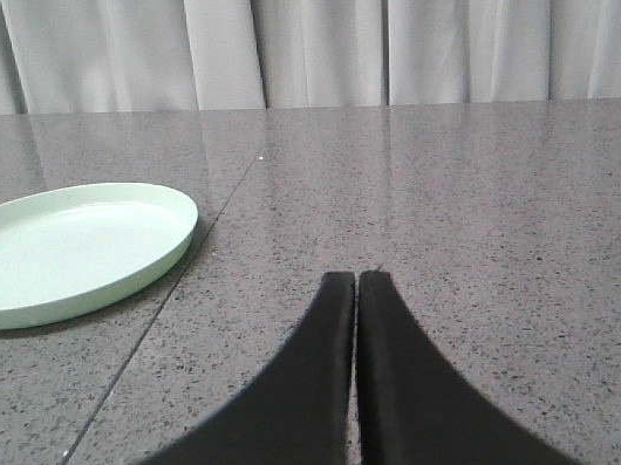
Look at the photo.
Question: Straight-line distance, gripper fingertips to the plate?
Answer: 358 millimeters.

